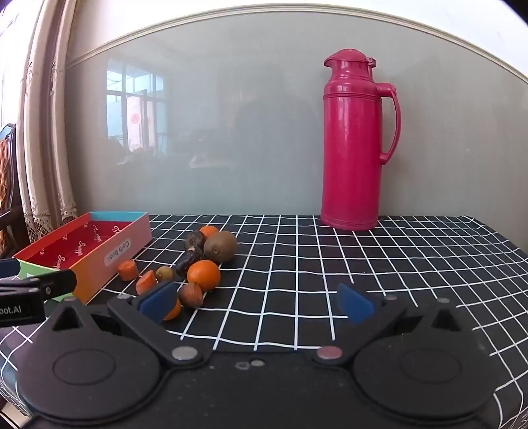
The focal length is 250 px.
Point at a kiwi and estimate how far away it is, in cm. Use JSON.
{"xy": [220, 246], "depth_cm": 35.3}
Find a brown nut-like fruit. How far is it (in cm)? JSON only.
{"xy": [189, 294], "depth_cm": 26.1}
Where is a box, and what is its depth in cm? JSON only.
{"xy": [109, 247], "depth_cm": 31.4}
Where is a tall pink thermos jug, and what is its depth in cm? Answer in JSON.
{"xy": [354, 158], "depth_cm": 44.1}
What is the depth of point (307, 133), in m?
0.54
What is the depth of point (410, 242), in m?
0.41
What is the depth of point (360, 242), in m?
0.43
